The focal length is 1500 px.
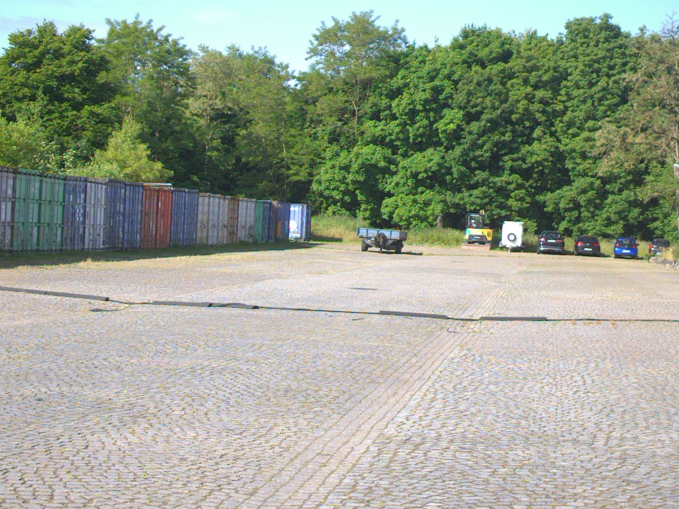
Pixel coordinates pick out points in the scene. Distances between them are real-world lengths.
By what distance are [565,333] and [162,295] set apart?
9009mm

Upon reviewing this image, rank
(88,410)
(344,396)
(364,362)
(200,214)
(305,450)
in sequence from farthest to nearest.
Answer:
(200,214), (364,362), (344,396), (88,410), (305,450)

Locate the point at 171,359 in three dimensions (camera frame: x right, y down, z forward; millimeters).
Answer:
(-1750, 1091, 15587)

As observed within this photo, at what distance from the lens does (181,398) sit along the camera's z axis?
40.4 ft

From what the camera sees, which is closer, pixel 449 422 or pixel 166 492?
pixel 166 492

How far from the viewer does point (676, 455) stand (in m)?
10.5

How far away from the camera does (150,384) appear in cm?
1322

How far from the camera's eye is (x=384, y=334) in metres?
21.6

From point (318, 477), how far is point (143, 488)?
4.26ft

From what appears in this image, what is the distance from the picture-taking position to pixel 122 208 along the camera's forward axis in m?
53.5

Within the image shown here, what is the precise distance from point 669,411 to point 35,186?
3339 cm

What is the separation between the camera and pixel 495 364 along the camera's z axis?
17398mm

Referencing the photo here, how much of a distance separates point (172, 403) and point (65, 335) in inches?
254

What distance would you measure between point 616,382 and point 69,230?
3400cm

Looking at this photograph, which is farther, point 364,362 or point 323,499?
point 364,362

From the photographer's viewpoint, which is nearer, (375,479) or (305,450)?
(375,479)

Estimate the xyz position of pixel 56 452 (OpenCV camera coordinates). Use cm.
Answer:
(-175, 121, 925)

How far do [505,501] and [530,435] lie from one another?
2.86 m

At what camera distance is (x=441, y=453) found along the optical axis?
33.9ft

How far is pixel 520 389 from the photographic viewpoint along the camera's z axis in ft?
48.6

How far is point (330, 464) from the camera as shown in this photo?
32.2 ft

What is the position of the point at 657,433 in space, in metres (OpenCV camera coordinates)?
(2.47, 1.38, 11.63)

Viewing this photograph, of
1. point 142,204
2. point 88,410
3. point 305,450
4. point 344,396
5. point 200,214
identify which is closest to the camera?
point 305,450
